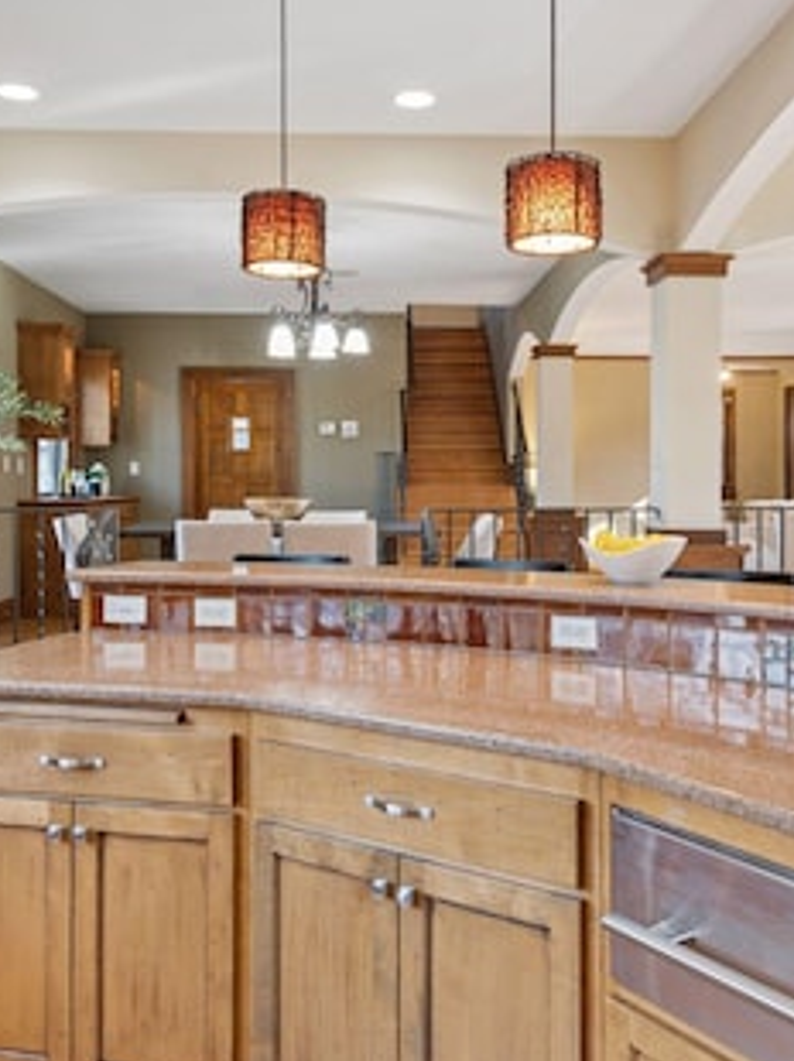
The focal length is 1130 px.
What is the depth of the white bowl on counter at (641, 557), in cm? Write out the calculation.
Edge pixels: (584, 552), (685, 547)
Actual size ≈ 22.3 cm
Size in the image = sqrt((685 - 584)^2 + (552 - 547)^2) = 101 px
Distance from the camera = focal length * actual size / size in the image = 1130 * 22.3 / 101 = 249.5 cm
